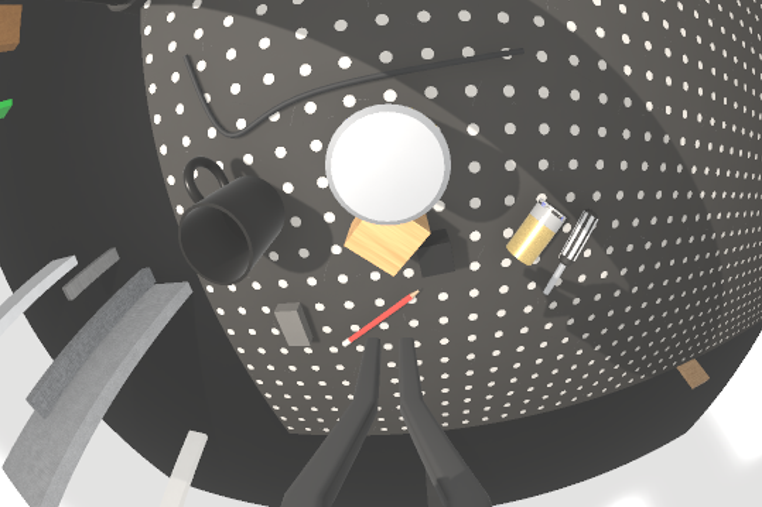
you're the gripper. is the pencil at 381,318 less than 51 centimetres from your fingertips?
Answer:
yes
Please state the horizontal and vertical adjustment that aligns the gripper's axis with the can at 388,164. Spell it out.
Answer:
zero centimetres left and five centimetres up
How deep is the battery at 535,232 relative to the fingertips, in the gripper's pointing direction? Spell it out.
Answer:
sixteen centimetres
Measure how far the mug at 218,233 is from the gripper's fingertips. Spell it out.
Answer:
twenty-five centimetres
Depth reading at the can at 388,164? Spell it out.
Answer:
fifteen centimetres
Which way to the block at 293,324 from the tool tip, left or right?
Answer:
left
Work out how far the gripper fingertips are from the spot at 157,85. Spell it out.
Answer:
thirty-four centimetres
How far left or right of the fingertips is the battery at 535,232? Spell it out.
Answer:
thirteen centimetres right
